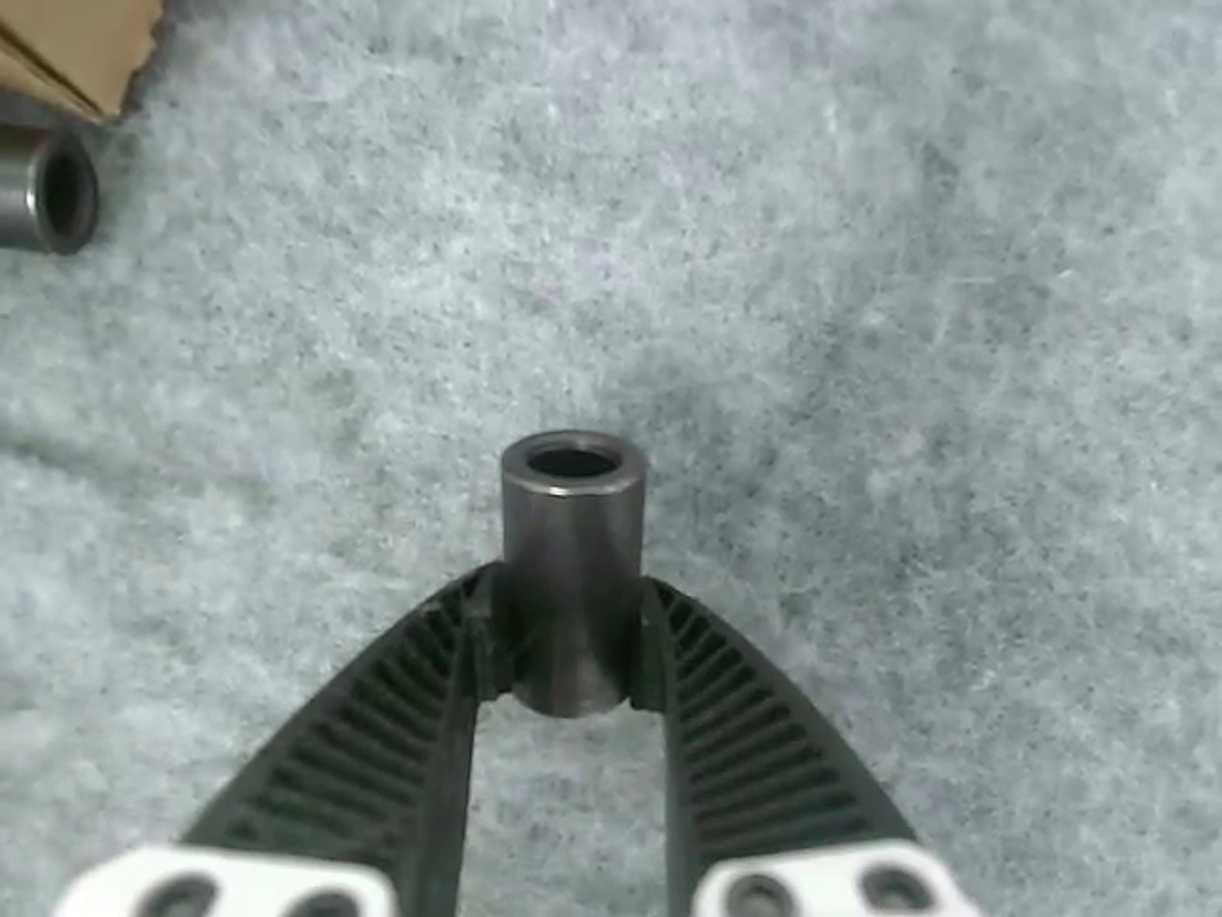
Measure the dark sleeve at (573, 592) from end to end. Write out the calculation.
Physical size ≈ 4.1 cm
Edges: (573, 430), (573, 717)
Apparent size = 717 − 430 = 287 px
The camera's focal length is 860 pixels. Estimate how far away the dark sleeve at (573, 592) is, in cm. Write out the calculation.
Depth = focal length × physical size ÷ apparent size = 860 × 4.1 ÷ 287 = 12.3 cm
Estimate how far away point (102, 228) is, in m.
0.14
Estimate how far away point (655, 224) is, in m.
0.15
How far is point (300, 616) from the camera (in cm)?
13.9
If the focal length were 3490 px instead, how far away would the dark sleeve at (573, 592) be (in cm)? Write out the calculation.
Depth = focal length × physical size ÷ apparent size = 3490 × 4.1 ÷ 287 = 49.9 cm
